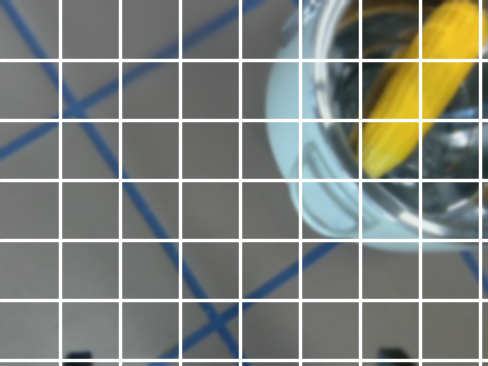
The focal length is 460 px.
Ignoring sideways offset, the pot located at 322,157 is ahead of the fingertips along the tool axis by 0.156m.
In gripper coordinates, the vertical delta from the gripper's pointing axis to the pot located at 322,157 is 0.066m up.
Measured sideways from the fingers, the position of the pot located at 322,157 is 0.073m to the right.
